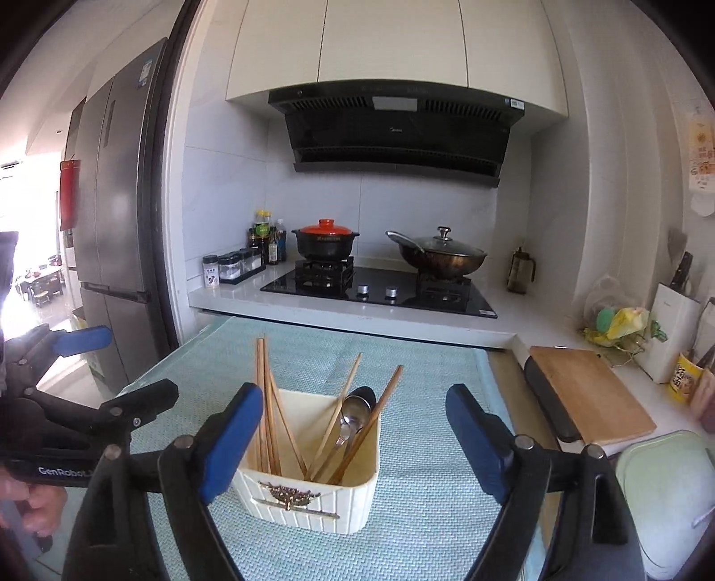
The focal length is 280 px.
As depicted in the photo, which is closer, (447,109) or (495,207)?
(447,109)

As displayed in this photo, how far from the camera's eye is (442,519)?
10.45 inches

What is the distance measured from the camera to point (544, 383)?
444mm

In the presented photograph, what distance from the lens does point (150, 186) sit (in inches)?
25.00

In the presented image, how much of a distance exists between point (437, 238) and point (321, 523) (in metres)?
0.896

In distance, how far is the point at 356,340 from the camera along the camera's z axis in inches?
27.76

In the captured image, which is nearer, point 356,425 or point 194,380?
point 356,425

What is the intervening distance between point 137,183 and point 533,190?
157.4 cm

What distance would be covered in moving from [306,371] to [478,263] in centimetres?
64.3

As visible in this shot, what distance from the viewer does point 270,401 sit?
0.310m

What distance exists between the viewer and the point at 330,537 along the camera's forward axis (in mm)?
244

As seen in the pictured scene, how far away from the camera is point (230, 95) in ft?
2.416

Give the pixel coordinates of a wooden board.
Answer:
(590,393)

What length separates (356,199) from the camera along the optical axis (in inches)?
46.13

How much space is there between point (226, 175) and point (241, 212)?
0.193m

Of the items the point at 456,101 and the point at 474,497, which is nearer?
the point at 474,497

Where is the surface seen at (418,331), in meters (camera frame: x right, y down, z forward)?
(0.171, 0.057, 0.704)

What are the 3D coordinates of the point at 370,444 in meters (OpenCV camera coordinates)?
(0.018, 0.143, 0.266)
